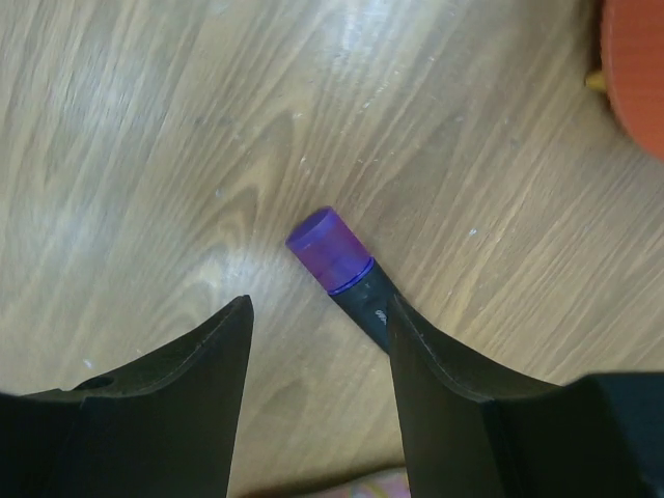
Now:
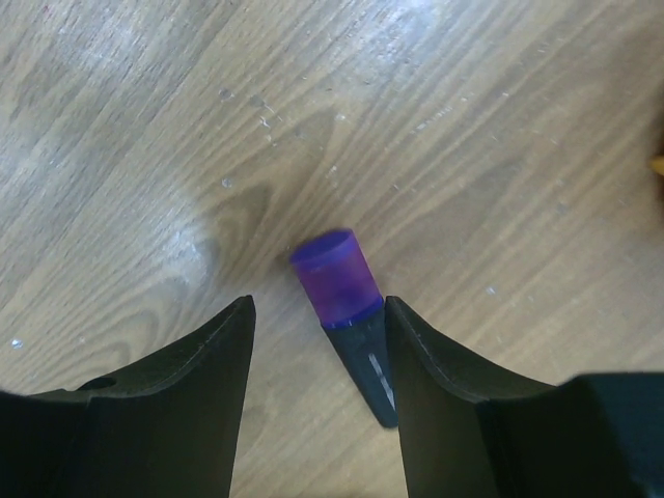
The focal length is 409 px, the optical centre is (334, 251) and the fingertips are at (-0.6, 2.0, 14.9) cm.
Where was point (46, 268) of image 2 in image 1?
[97, 296]
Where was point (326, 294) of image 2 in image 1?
[324, 266]
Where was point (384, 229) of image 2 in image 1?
[361, 200]
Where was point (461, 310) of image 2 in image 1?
[451, 257]
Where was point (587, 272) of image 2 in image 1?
[560, 194]
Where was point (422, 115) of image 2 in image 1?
[365, 95]
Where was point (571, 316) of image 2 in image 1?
[558, 239]
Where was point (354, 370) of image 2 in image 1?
[368, 328]
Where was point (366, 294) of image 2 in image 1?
[358, 259]
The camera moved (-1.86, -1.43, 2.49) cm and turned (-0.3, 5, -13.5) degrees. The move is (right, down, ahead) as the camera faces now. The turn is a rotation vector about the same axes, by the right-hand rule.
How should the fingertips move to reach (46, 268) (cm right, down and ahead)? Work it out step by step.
Match in image 1: (97, 296)
Lens distortion: small
Corrected for the turn = (97, 296) rotated by (0.3, -5, 13.5) degrees = (43, 232)
Parallax in y = 232 - 268 = -36 px
Pixels from centre = 232 - 251 = -19 px
Depth = (focal length * move down - pixels from centre * move ahead) / parallax = (409 * (-1.43) - (-19) * 2.49) / (-36) = (-584.87 - (-47.31)) / (-36) = -537.56 / (-36) = 14.9 cm
Right of the camera ~ -10.7 cm
Down from the camera ~ 0.6 cm
Offset = (right, down, depth) - fingertips = (-10.7, 0.6, 14.9) - (-0.6, 2.0, 14.9) = (-10.1, -1.4, 0.0) cm
Between the fingers? no
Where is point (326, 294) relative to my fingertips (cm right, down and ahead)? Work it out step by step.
Match in image 1: (324, 266)
Lens distortion: small
Corrected for the turn = (324, 266) rotated by (0.3, -5, 13.5) degrees = (285, 257)
Parallax in x = 285 - 326 = -41 px
Pixels from centre = 285 - 334 = -49 px
Depth = (focal length * move right - pixels from centre * move ahead) / parallax = (409 * (-1.86) - (-49) * 2.49) / (-41) = (-760.74 - (-122.01)) / (-41) = -638.73 / (-41) = 15.6 cm
Right of the camera = (x - centre x) * depth / focal length = (326 - 334) * 15.6 / 409 = -0.3 cm
Down from the camera = (y - centre y) * depth / focal length = (294 - 251) * 15.6 / 409 = 1.6 cm
Offset = (right, down, depth) - fingertips = (-0.3, 1.6, 15.6) - (-0.6, 2.0, 14.9) = (0.3, -0.4, 0.7) cm
Between the fingers? maybe
